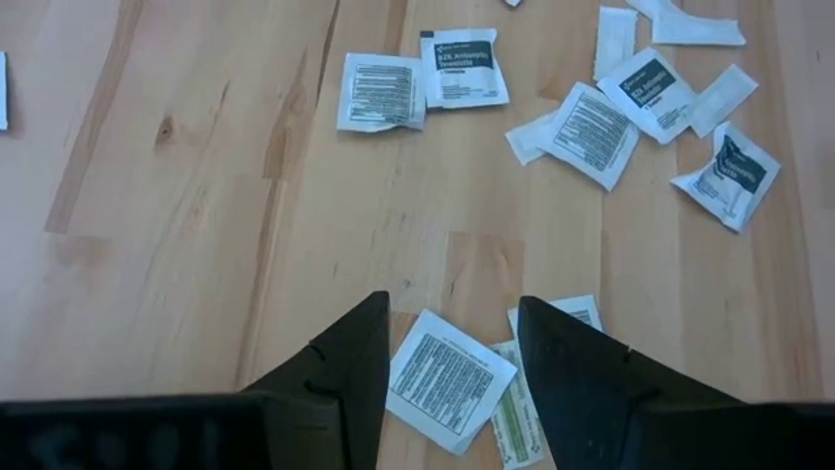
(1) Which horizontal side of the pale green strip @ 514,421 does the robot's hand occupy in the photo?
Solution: left
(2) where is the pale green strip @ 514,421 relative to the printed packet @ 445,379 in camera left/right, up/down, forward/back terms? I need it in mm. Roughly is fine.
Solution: right 35 millimeters, down 21 millimeters, back 3 millimeters
